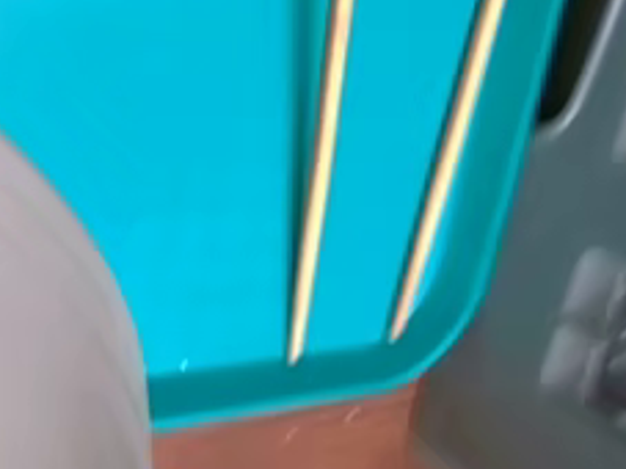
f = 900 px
1. Report the point-to-point distance between pixel [461, 354] and pixel [434, 246]. Measure in cm. Roughly is fine.
Around 5cm.
2. How far away from the viewer does pixel [461, 354] sit in cm? Roughly is fine.
Around 41cm.
3. how far away is pixel [279, 321] from the camera in this shot
Measure in cm. Roughly is fine.
Around 35cm.
4. Report the depth value at pixel [624, 42]. Measure in cm. Roughly is fine.
Around 35cm.
5. Can you measure pixel [279, 321] to pixel [442, 78] in cm? Roughly is fine.
Around 11cm.
